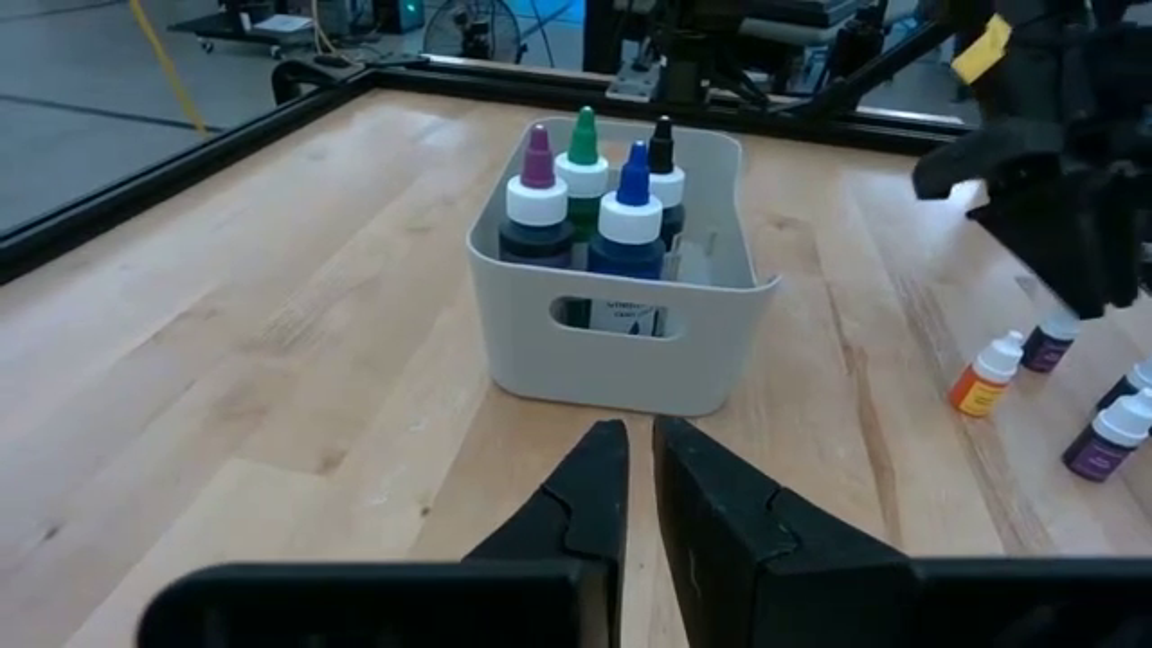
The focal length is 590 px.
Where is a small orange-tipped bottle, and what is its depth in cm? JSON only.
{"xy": [985, 378], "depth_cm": 29.2}
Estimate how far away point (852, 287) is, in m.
0.403
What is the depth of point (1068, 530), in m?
0.254
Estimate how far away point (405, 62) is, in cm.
73.7
